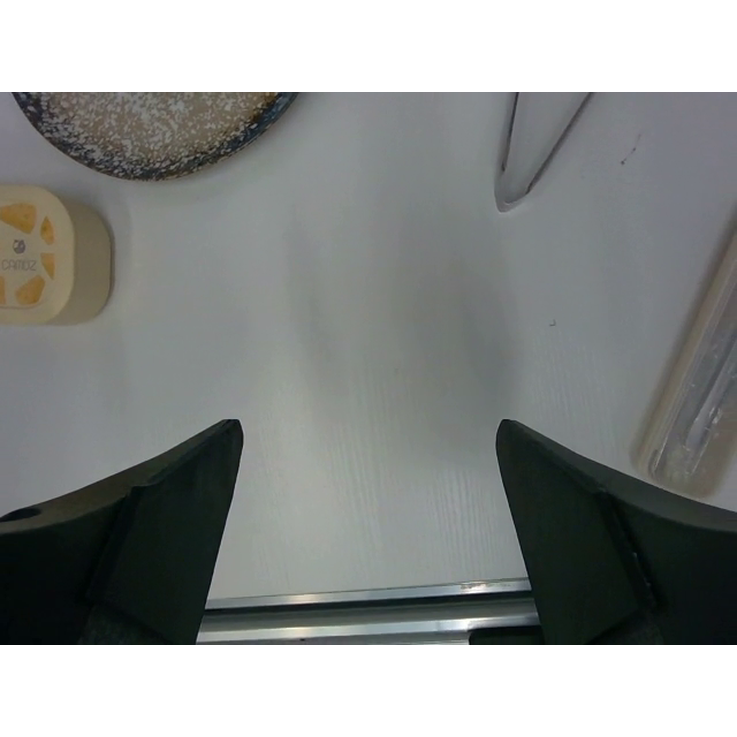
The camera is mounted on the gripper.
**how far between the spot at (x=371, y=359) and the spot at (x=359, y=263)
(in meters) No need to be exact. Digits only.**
0.07

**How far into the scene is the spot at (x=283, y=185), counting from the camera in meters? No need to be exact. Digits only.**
0.35

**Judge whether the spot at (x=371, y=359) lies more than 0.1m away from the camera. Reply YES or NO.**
YES.

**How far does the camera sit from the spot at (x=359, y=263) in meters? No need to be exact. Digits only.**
0.34

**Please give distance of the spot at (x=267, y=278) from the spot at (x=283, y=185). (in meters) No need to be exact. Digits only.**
0.07

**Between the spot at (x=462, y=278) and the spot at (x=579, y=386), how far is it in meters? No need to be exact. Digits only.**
0.12

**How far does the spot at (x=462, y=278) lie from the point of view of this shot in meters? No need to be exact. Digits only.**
0.33

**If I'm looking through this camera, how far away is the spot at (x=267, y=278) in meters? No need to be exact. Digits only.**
0.35

